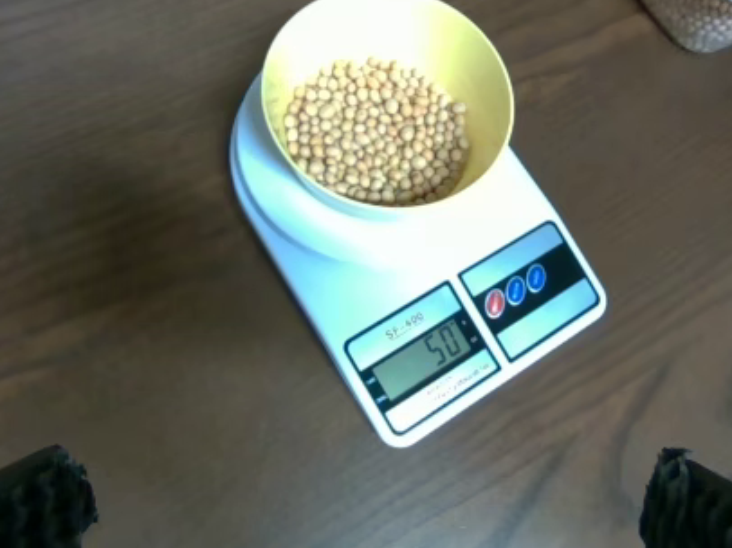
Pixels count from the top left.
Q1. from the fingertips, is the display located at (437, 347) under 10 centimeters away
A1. no

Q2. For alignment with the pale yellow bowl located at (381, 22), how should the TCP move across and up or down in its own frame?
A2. right: 0.4 centimeters / up: 6.0 centimeters

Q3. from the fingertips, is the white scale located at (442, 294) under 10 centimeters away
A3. no

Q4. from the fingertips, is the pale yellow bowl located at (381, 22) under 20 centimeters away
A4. no

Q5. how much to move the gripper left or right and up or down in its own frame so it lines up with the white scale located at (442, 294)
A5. right: 3.7 centimeters / down: 7.1 centimeters

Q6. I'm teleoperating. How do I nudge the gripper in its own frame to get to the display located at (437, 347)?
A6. right: 3.4 centimeters / down: 9.3 centimeters / forward: 19.0 centimeters

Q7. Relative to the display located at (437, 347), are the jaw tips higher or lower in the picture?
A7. lower

